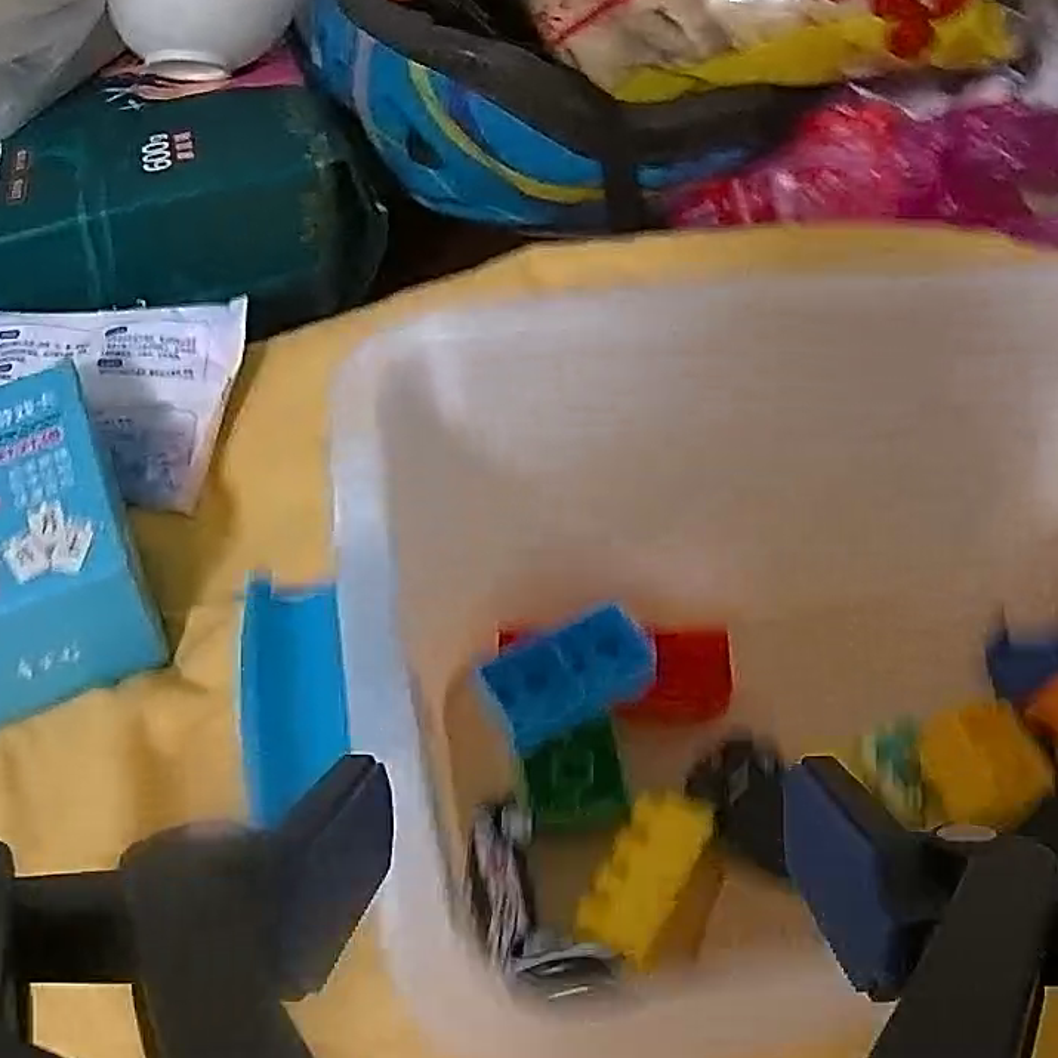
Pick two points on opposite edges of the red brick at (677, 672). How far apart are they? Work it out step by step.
Real size ~ 3.2 cm
Endpoints: (675, 728), (679, 629)
Size in the image = sqrt((679 - 675)**2 + (728 - 629)**2) = 99 px
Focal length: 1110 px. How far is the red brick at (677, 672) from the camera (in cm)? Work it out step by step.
Distance = focal length * real size / size in the image = 1110 * 3.2 / 99 = 35.9 cm
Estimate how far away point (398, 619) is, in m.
0.217
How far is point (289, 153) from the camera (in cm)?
41.8
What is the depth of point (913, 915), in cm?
9.5
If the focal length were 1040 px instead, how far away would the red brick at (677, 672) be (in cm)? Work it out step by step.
Distance = focal length * real size / size in the image = 1040 * 3.2 / 99 = 33.6 cm
